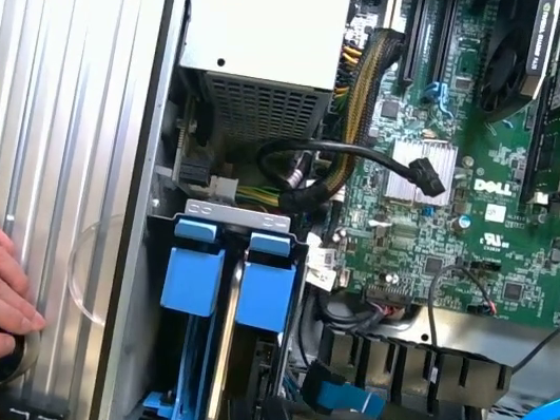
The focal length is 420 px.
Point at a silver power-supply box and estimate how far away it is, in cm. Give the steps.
Pixel: (265, 52)
Edge pixels: (188, 68), (335, 68)
Size in the image = 335 - 188 = 147 px
Physical size ~ 5.9 cm
Depth = focal length * physical size / size in the image = 420 * 5.9 / 147 = 16.9 cm
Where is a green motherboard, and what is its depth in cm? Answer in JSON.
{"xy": [493, 229], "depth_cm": 30.1}
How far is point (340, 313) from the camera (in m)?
0.320
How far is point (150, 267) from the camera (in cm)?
19.0
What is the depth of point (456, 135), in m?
0.303
